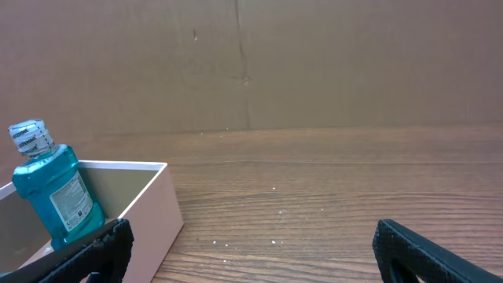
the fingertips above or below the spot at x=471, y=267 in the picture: Above.
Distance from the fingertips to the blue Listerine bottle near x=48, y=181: 11.7 in.
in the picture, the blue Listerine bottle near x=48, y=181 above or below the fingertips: Above.
